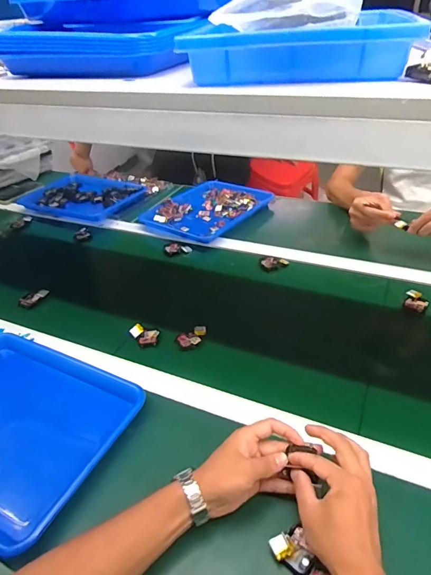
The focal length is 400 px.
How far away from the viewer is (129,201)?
1.12 metres

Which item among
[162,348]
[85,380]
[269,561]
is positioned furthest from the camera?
[162,348]

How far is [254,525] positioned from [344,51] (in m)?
0.49

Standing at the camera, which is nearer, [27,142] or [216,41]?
[216,41]

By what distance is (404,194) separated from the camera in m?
1.07

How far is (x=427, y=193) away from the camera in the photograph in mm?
1046

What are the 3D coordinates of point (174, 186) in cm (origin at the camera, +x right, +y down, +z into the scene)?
(-12.6, -30.6, 123.2)

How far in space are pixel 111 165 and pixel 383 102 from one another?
2.54m

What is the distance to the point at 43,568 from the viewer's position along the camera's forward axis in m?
0.38

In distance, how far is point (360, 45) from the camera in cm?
34.3

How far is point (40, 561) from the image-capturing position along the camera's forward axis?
385mm

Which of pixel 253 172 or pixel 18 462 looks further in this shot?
pixel 253 172

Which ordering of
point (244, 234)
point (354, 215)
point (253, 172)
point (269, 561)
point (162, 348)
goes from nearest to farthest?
point (269, 561) → point (162, 348) → point (354, 215) → point (244, 234) → point (253, 172)

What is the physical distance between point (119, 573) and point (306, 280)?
0.61 m

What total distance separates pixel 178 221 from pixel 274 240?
265 millimetres

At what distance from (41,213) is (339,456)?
100.1 cm

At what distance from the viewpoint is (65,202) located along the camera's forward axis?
1152mm

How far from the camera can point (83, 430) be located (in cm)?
56.0

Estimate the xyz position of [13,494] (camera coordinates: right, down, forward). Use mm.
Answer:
(-251, 257, 502)

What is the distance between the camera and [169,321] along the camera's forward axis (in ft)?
4.10

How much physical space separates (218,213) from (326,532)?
80.5 centimetres

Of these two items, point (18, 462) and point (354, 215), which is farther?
point (354, 215)

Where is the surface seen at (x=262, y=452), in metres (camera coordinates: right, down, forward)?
(0.055, 0.193, 0.473)
